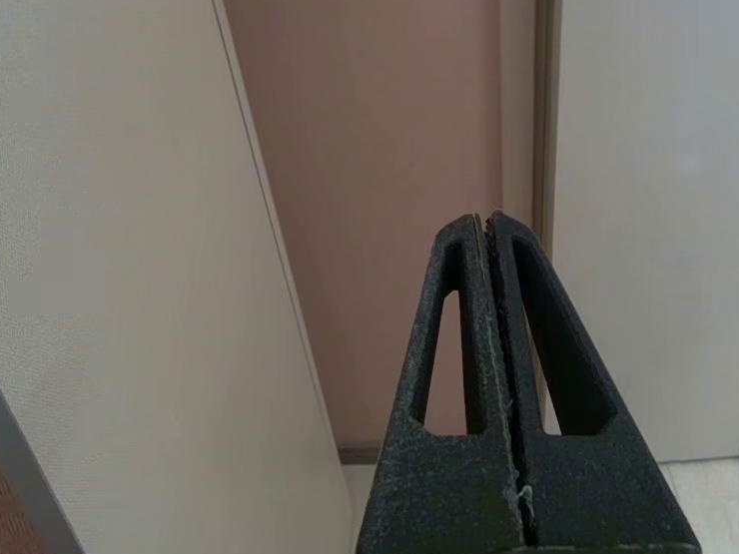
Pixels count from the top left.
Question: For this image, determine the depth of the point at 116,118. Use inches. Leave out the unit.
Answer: 16.6

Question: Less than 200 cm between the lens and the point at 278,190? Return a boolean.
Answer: true

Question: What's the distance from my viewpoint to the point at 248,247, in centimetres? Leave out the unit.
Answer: 63.5

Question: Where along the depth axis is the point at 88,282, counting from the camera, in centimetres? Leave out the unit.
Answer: 36.8

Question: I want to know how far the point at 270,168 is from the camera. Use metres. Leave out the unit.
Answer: 0.778

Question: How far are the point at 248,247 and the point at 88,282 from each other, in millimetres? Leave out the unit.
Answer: 271

